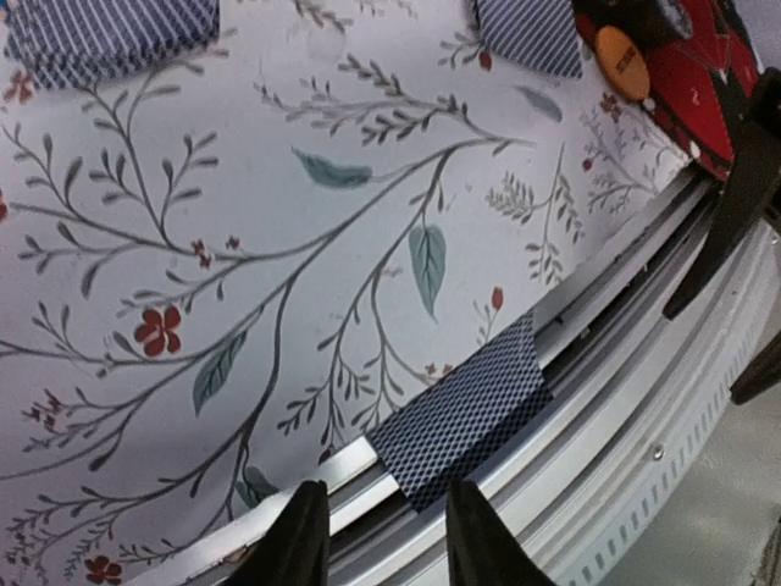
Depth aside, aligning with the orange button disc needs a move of thirteen centimetres to the right and thirteen centimetres up.
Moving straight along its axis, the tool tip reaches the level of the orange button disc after seventeen centimetres.
